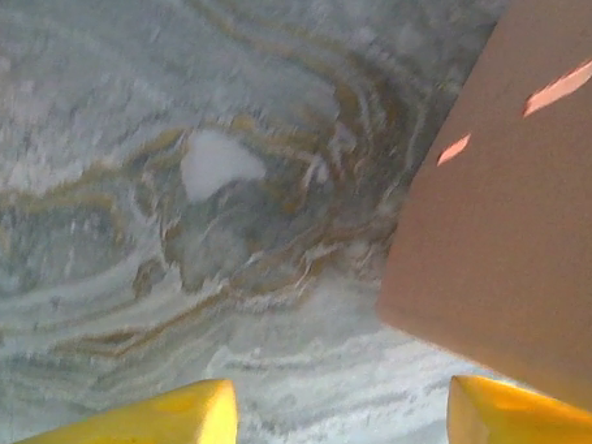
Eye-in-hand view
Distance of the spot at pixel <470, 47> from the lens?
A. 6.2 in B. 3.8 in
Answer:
A.
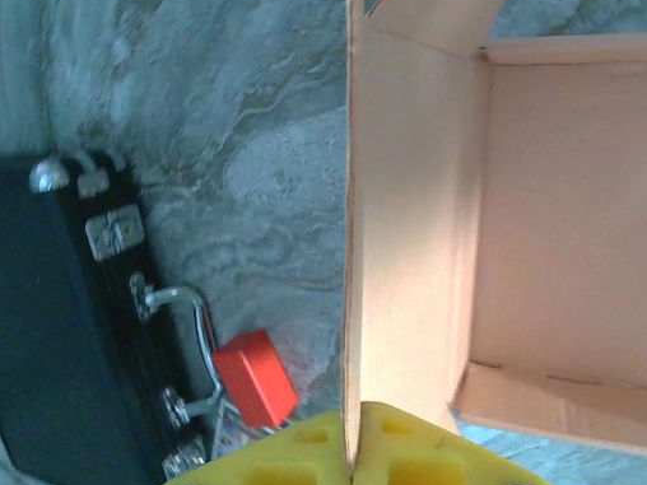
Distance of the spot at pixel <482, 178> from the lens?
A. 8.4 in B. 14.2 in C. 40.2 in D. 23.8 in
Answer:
A.
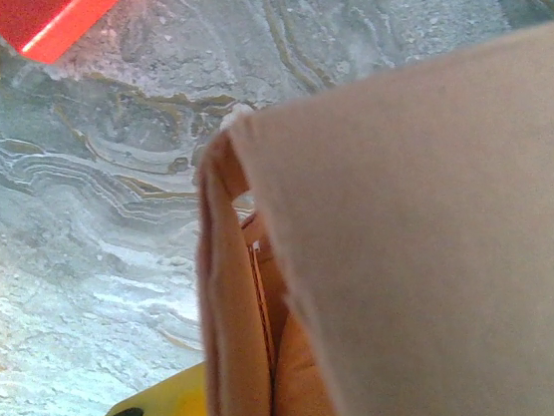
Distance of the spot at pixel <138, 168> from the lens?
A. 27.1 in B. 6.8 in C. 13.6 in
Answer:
B.
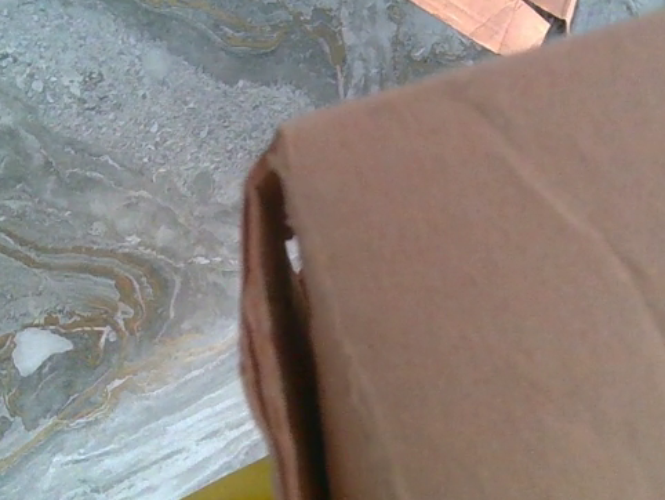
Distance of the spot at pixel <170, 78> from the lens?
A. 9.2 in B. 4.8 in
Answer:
A.
